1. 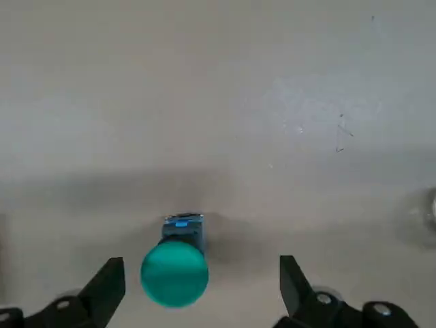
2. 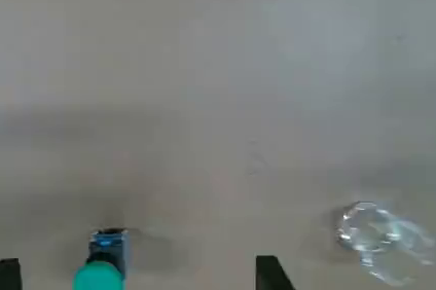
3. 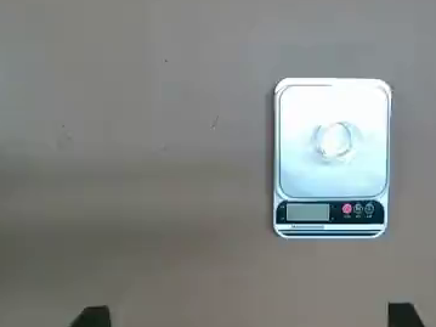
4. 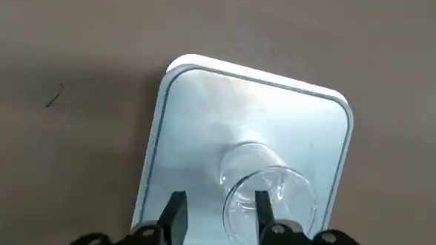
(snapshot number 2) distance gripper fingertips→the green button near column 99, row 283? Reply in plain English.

About 0.162 m.

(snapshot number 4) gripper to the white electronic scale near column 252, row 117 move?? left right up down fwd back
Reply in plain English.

It's 0.018 m right, 0.039 m up and 0.048 m forward.

